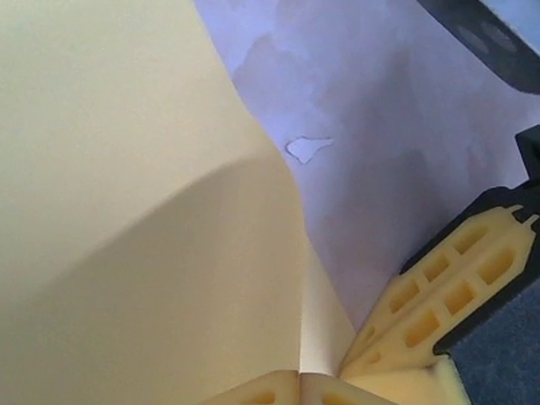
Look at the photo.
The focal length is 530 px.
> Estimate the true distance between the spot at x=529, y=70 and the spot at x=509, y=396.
Roughly 7.0 centimeters in a straight line.
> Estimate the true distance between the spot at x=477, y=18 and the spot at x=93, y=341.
Roughly 10.3 centimeters in a straight line.
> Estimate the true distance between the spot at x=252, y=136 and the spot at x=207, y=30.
Roughly 2.7 centimeters in a straight line.
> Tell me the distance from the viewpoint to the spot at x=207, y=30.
Roughly 12.6 centimeters.
